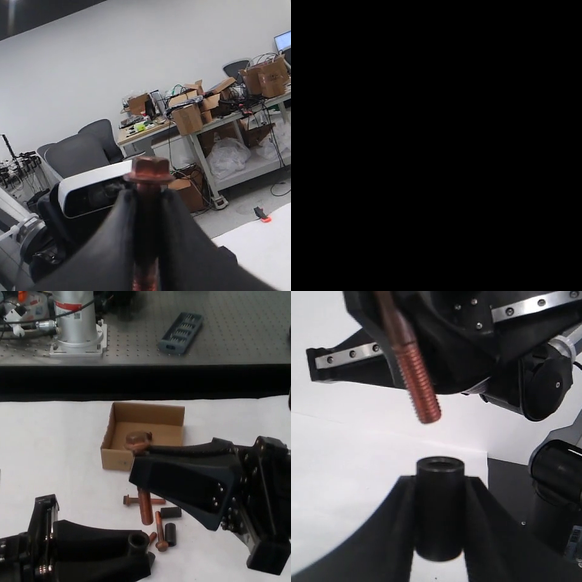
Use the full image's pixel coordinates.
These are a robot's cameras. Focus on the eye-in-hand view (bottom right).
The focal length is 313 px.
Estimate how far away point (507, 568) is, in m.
0.063
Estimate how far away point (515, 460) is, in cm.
76.3
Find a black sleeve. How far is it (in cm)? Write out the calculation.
Location: (439, 508)
Opposite edges: (438, 561), (441, 456)
Span in the image = sqrt((441 - 438)^2 + (561 - 456)^2) = 105 px
Physical span ≈ 3.5 cm
Depth = focal length * physical span / span in the image = 313 * 3.5 / 105 = 10.4 cm
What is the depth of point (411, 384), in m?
0.106
